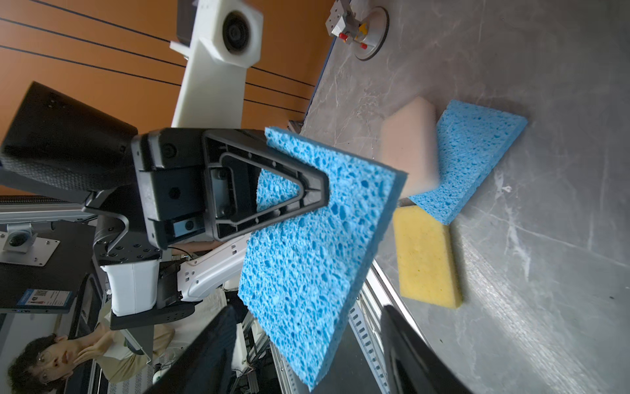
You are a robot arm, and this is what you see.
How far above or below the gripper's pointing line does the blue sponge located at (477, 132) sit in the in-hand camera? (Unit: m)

up 0.034 metres

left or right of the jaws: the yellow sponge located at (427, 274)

right

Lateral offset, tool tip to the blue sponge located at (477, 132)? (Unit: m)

right 0.184 metres

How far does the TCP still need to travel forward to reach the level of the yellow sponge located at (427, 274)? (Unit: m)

about 0.141 metres

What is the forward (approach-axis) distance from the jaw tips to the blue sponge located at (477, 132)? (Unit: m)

about 0.173 metres

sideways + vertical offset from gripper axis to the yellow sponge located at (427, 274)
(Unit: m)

right 0.154 metres and down 0.126 metres

